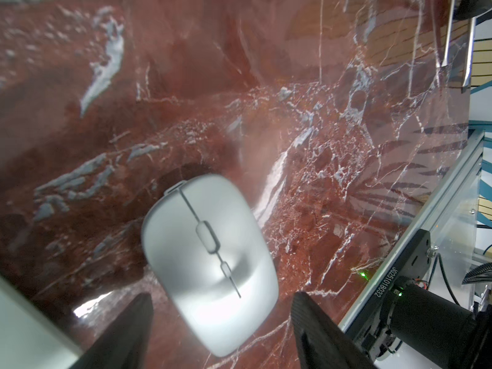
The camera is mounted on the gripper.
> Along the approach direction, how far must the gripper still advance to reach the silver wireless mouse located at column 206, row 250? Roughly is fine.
about 1 centimetre
